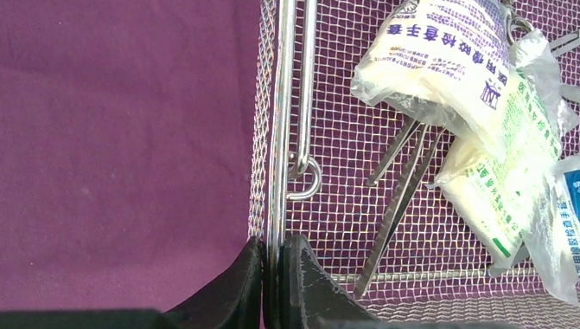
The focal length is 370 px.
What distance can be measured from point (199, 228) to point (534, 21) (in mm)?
247

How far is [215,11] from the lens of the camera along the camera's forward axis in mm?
193

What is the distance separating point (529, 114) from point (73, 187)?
24.1 centimetres

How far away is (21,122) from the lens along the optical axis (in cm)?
16.7

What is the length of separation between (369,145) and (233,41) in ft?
0.31

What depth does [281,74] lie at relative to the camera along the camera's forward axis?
5.14 inches

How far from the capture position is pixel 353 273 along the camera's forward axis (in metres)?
0.21

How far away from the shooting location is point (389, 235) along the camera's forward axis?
0.22 m

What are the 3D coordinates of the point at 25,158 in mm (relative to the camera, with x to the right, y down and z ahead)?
(-118, -3, 167)

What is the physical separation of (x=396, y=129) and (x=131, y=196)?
0.15m

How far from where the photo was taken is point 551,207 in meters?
0.22

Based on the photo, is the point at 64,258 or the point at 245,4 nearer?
the point at 64,258

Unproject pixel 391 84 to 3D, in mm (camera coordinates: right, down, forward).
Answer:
(52, -41, 189)

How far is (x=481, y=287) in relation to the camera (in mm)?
227

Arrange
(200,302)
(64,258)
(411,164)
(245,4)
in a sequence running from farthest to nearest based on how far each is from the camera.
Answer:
(411,164)
(245,4)
(64,258)
(200,302)

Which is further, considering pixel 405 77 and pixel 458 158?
pixel 458 158

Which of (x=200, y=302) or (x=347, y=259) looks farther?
(x=347, y=259)

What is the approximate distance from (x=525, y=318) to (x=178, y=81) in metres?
0.23

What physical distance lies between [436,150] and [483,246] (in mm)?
70

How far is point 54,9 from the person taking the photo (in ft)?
0.56

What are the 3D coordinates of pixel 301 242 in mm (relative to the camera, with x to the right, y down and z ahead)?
(4, 28, 133)

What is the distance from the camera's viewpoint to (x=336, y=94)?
20.6cm

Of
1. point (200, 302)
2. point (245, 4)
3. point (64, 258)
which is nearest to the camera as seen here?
point (200, 302)
